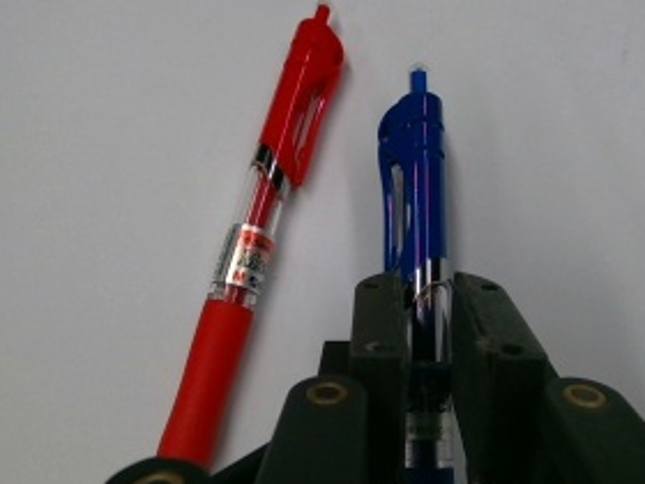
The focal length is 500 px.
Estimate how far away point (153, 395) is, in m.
0.120
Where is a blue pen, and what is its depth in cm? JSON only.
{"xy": [411, 127], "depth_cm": 10.0}
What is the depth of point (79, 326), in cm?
12.6
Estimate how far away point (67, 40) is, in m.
0.156
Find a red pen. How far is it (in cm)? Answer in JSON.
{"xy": [312, 65], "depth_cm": 13.8}
